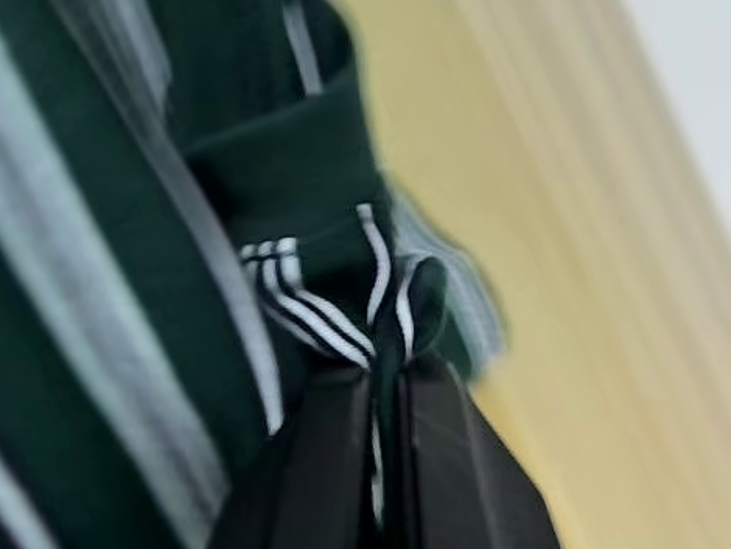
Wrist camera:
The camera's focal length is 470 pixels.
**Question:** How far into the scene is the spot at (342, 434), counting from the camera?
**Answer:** Approximately 6.6cm.

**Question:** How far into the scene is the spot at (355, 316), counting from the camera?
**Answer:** Approximately 9.0cm.

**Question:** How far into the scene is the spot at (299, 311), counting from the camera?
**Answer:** Approximately 9.0cm.

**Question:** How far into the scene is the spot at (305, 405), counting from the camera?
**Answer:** Approximately 7.3cm.

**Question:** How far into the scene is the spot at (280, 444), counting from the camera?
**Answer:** Approximately 6.5cm.

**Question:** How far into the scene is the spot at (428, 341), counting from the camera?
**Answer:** Approximately 9.2cm.

